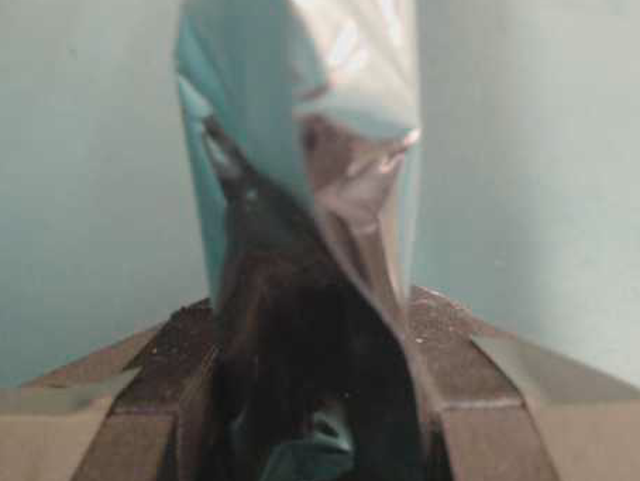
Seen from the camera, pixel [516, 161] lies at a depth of 0.199 m.
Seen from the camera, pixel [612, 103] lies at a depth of 0.212 m.
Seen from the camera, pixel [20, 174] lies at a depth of 0.197 m.
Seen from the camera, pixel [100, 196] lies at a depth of 0.193 m.
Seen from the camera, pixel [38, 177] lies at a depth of 0.196 m.
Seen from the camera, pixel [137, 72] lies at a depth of 0.218 m.
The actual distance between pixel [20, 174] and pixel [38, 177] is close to 0.004 m.
